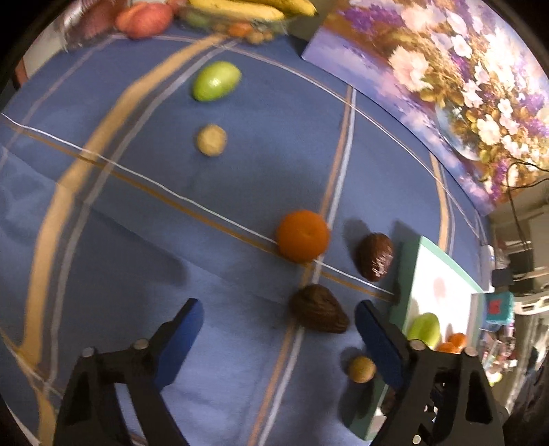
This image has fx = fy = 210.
Question: Which direction, right or left, in the image should the green fruit located at <215, 80> be carried to place it onto the dark brown wrinkled fruit located at <318, 308>?
Answer: Right.

Question: If the gripper were lined up over the walnut but meant to reach the dark brown wrinkled fruit located at <318, 308>, which way should it shift in the image, right or left?
Answer: Right.

